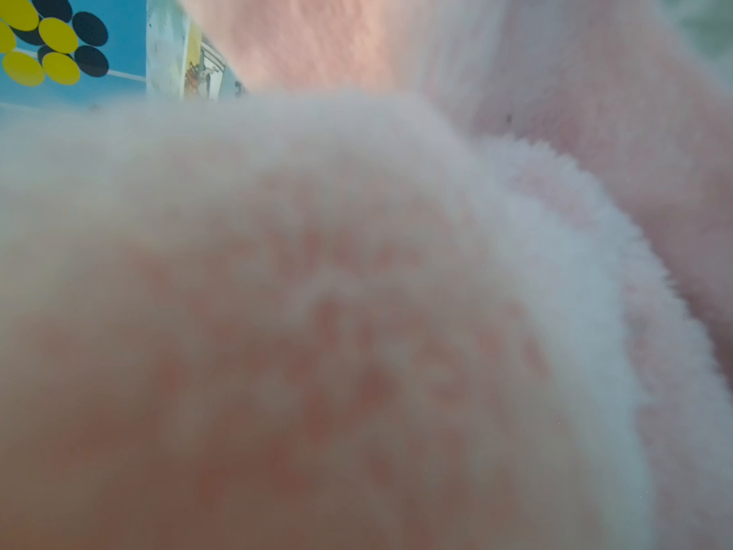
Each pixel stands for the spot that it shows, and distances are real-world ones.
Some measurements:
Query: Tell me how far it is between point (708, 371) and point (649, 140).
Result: 0.045m
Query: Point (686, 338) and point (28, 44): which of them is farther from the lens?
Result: Point (28, 44) is farther.
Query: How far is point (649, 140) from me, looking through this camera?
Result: It's 0.064m away.
